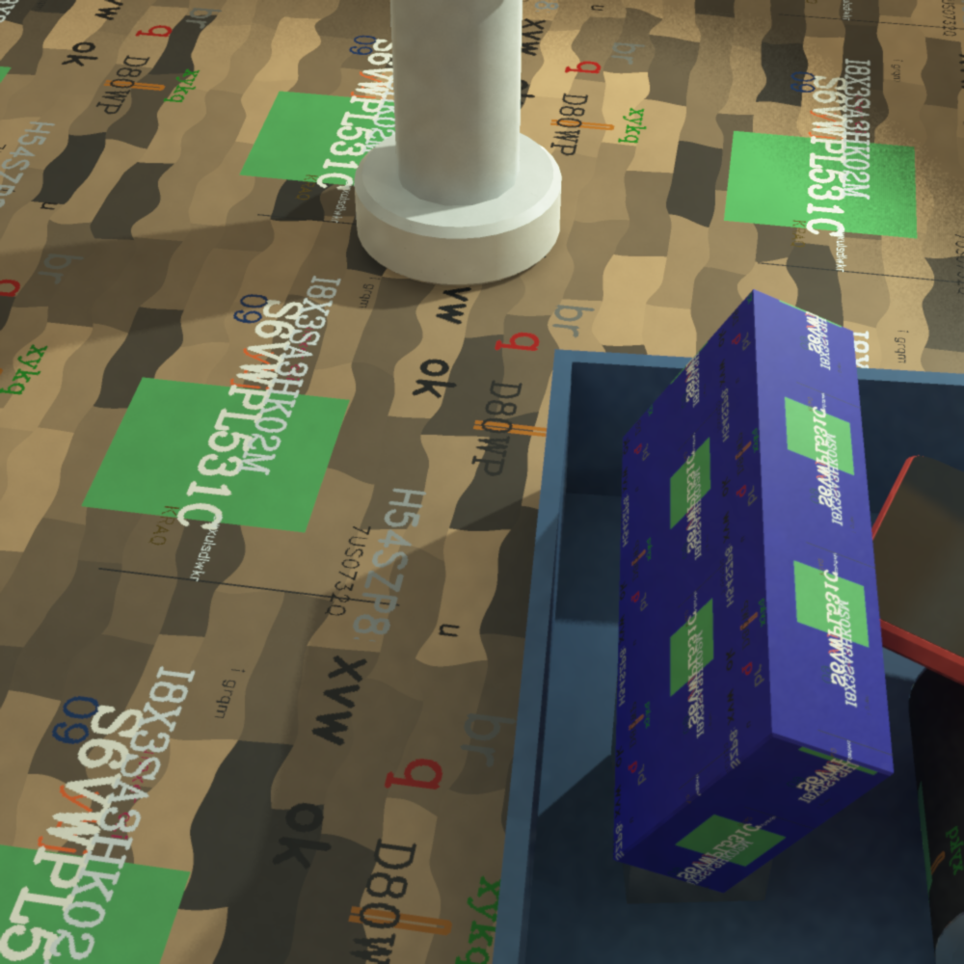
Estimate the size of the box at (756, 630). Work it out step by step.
Real size ≈ 18.8 cm
Edge pixels: (751, 872), (765, 294)
Size in the image = √((765 - 751)² + (872 - 294)²) = 578 px
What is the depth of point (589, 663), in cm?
67.5
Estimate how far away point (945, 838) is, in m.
0.554
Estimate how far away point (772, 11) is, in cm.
105.7
